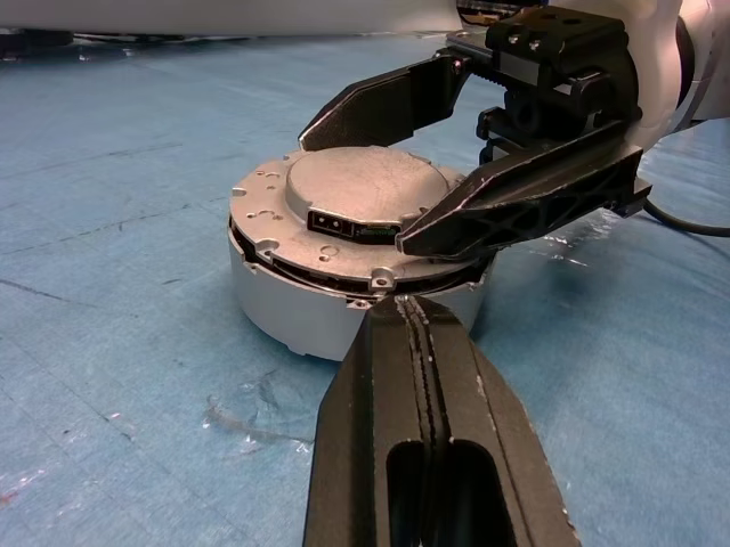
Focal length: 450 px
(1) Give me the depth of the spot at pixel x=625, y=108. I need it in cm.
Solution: 14.0 cm.
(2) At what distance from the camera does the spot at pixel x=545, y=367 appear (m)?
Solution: 0.154 m.
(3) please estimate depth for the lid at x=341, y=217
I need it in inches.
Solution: 5.1 in.
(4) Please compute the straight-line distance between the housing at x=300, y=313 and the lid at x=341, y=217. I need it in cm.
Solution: 3.1 cm.
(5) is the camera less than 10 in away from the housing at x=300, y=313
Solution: Yes.
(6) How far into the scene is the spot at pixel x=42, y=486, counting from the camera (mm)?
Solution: 105 mm.
